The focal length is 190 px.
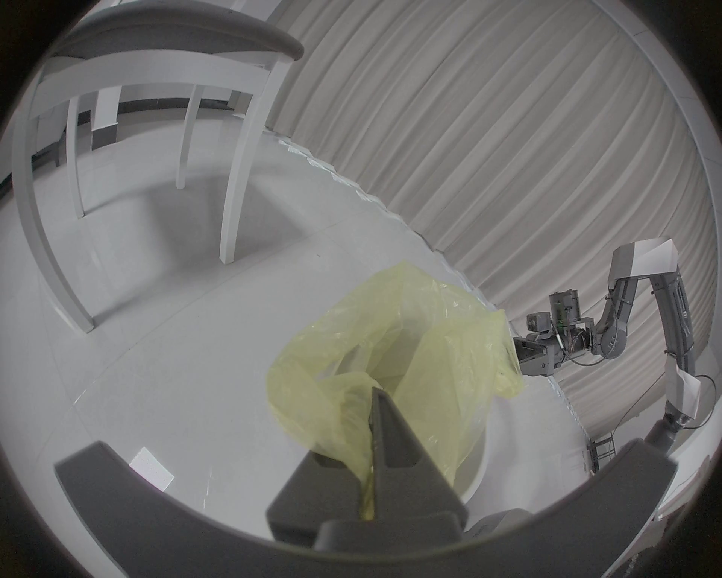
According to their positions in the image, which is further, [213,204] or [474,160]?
[474,160]

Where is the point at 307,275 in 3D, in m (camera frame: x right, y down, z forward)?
(-0.149, -0.039, 0.526)

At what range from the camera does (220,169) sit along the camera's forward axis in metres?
0.60

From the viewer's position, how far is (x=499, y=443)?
498mm

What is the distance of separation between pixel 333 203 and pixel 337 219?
15.6 cm

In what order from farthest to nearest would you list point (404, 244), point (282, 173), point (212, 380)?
point (404, 244) → point (282, 173) → point (212, 380)

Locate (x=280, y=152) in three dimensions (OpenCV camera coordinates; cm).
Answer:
(-51.1, -86.1, 101.6)

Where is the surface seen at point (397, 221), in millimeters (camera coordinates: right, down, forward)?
(237, -453, 1241)

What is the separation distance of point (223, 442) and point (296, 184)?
3.170ft

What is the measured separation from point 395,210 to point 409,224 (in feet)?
0.45

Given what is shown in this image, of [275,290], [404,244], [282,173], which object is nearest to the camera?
[275,290]

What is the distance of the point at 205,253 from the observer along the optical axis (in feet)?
1.26

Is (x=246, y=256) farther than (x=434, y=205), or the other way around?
(x=434, y=205)

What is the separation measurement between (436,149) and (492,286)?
37.52 inches

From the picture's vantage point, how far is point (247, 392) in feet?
0.92

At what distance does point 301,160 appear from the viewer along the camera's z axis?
110.2 centimetres

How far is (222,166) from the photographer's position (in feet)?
2.02

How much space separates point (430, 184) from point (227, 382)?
1.30m

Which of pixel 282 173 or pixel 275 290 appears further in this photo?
pixel 282 173

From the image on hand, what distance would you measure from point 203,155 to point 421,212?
1.20m

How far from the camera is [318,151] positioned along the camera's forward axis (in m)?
1.16

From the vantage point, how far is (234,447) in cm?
21.3

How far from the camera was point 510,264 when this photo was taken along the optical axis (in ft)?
3.45
